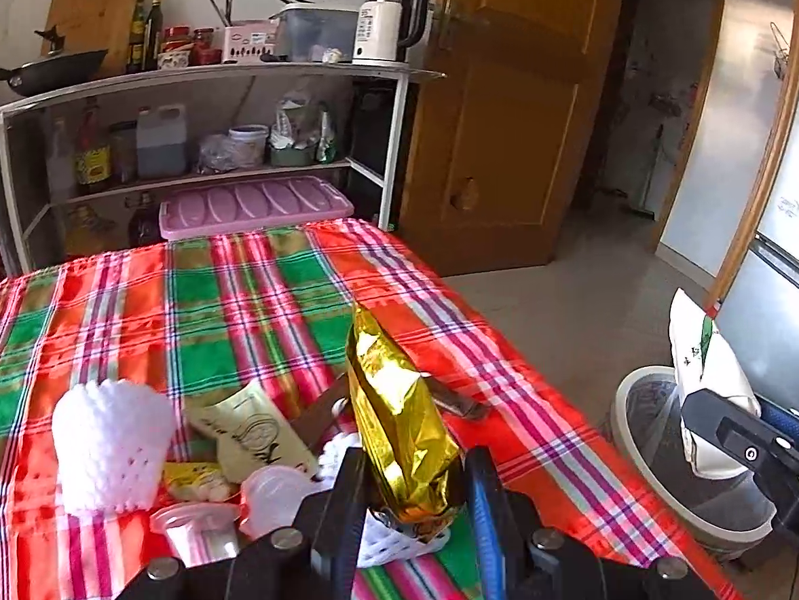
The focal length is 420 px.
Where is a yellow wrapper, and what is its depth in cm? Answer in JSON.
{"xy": [415, 454], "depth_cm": 10.8}
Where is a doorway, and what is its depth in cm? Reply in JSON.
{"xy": [645, 124], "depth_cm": 275.3}
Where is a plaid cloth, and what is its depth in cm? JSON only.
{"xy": [102, 320], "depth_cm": 28.5}
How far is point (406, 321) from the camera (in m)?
0.352
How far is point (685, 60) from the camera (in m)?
2.266
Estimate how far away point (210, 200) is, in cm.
102.4
